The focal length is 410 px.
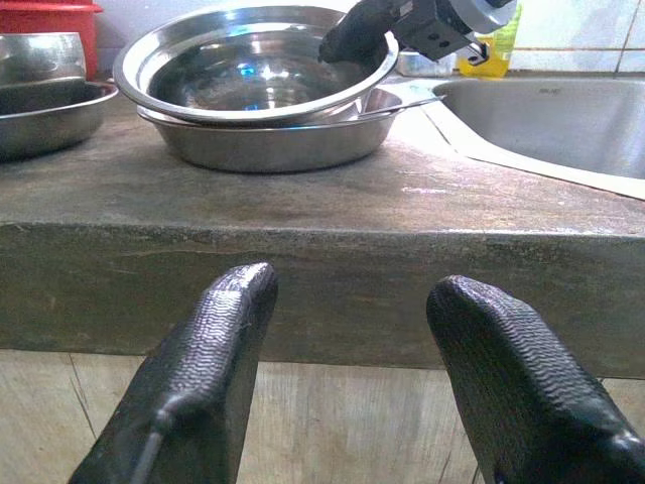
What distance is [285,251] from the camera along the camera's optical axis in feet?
0.56

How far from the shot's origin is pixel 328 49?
0.902 ft

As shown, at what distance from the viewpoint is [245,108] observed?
11.31 inches

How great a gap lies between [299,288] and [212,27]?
0.687 ft

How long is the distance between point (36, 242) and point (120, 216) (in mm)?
38

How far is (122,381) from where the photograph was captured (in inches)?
9.56

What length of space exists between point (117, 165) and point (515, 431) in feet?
0.81

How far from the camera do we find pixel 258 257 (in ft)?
0.57

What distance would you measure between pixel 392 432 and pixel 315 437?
5.0 centimetres

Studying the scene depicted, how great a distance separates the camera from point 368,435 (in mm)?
264

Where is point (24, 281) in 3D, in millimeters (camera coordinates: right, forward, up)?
(-138, 189, -18)

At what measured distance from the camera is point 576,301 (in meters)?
0.17

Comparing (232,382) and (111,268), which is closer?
(232,382)

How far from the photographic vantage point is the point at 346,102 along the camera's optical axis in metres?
0.21

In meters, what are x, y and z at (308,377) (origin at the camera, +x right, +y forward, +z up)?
(-0.008, 0.234, -0.078)

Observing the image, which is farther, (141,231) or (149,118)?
(149,118)

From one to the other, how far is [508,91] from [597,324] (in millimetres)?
504

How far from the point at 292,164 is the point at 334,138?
0.03m

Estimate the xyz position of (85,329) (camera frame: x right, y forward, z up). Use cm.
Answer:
(-11.7, 20.1, -4.3)

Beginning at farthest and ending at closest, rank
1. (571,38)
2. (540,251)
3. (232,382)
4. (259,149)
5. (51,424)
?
(571,38), (51,424), (259,149), (540,251), (232,382)

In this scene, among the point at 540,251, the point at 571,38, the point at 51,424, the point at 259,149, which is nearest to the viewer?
the point at 540,251

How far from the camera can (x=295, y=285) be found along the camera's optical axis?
0.586ft

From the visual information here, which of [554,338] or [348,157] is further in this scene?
[348,157]
